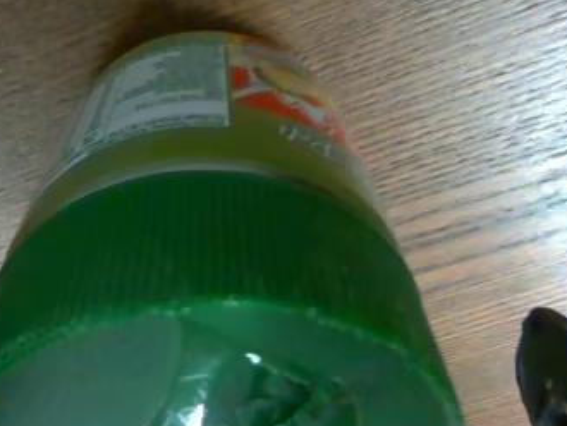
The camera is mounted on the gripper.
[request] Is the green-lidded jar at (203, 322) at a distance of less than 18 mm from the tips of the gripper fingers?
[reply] No
